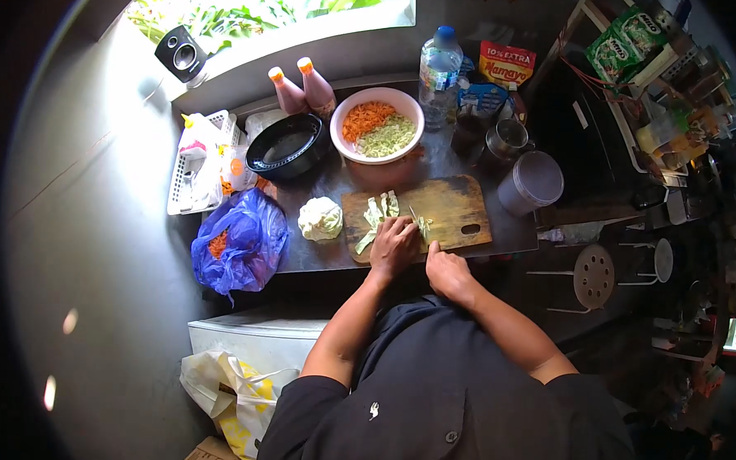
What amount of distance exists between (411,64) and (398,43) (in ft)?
0.233

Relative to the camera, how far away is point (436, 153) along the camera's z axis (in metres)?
0.633

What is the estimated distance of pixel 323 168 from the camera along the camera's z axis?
67.2cm

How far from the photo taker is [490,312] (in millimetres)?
373

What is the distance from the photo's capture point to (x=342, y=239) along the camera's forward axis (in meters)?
0.627

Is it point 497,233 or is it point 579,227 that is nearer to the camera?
point 497,233

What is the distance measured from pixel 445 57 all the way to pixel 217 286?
754 millimetres

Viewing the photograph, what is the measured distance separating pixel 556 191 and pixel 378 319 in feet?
1.568

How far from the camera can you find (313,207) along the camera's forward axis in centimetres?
58.4

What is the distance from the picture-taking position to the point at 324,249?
63.0cm

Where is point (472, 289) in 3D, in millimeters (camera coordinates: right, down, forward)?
(183, 104, 409)

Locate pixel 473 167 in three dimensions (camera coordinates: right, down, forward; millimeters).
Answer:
(277, -169, 613)

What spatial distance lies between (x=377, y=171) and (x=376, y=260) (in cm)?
22.5

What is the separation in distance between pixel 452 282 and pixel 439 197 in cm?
24.0

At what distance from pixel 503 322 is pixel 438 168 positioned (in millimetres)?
409

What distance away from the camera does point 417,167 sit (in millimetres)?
621

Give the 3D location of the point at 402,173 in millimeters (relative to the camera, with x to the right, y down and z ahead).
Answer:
(84, -142, 620)

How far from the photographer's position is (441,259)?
49.4 cm

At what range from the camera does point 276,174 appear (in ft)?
2.175
